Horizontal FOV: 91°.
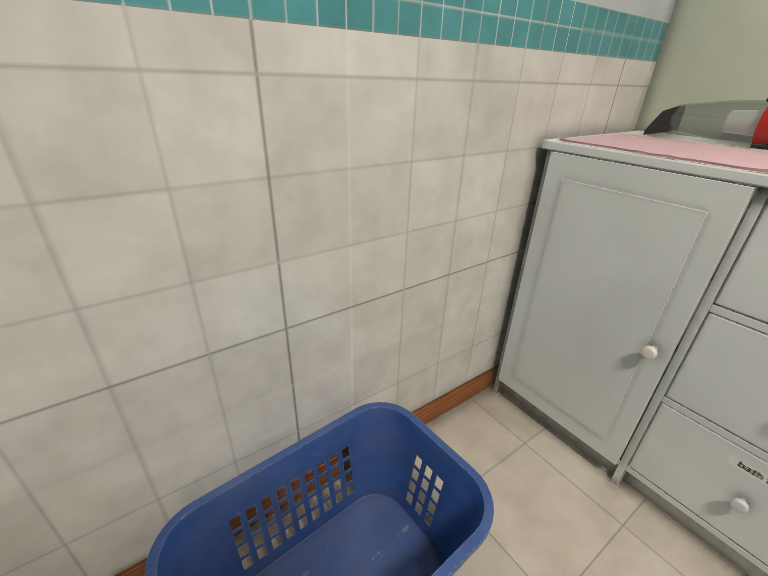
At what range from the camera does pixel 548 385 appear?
1.146m

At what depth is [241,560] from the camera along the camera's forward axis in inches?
32.02

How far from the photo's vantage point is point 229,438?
800mm

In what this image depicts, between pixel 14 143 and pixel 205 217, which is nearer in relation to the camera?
pixel 14 143

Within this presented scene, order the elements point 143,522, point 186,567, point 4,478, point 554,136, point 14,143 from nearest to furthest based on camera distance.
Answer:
point 14,143, point 4,478, point 186,567, point 143,522, point 554,136

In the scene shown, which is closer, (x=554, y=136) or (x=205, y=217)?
(x=205, y=217)

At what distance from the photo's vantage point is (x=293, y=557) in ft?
2.899

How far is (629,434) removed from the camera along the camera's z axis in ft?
3.214

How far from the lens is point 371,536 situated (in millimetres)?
929

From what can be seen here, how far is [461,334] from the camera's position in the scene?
1158 mm

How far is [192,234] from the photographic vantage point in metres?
0.590

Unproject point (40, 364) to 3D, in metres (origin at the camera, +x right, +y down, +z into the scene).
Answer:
(-0.491, 0.109, 0.543)

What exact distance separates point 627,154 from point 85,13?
0.944 metres

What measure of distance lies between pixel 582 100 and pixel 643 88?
33.2 cm

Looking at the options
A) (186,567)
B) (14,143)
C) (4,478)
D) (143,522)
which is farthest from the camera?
(143,522)

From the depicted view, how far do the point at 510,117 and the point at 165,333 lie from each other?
0.854m

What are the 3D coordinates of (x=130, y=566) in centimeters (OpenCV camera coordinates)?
(-52.7, 57.9, 79.0)

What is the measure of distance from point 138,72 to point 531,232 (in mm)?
952

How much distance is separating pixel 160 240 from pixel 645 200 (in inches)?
36.61

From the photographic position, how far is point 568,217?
0.958 metres

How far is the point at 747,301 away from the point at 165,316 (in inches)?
41.77

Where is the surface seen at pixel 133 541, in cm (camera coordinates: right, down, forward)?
(-50.5, 51.1, 76.7)
